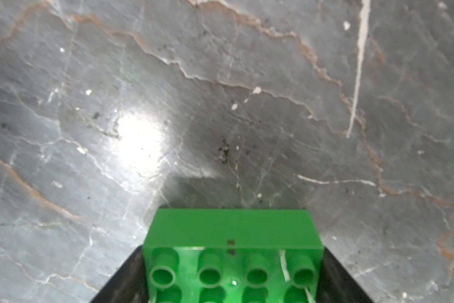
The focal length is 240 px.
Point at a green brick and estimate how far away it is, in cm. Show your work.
Position in the image: (220, 257)
Endpoints: (145, 264), (319, 265)
Size in the image = sqrt((319 - 145)**2 + (265 - 264)**2) = 174 px
True size ~ 6.1 cm
Distance = focal length * true size / size in the image = 240 * 6.1 / 174 = 8.4 cm
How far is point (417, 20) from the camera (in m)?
0.076
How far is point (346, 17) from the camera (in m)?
0.076
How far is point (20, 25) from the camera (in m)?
0.075
